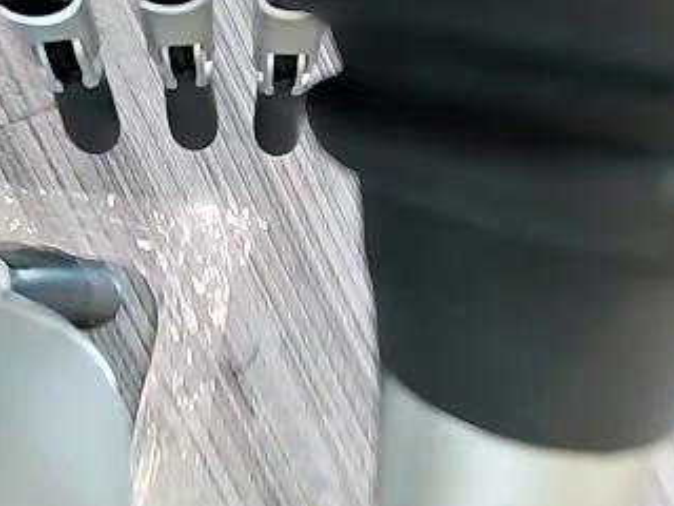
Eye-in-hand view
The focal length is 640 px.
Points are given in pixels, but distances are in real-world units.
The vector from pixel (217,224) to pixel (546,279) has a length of 0.56 metres.
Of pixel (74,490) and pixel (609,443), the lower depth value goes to pixel (609,443).
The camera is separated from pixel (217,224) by 0.61 metres.
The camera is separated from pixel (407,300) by 0.08 metres.
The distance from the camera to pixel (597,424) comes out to 0.08 metres.
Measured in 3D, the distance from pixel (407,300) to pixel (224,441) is 0.60 metres.
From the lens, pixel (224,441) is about 0.63 metres away.
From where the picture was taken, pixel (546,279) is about 0.07 metres away.
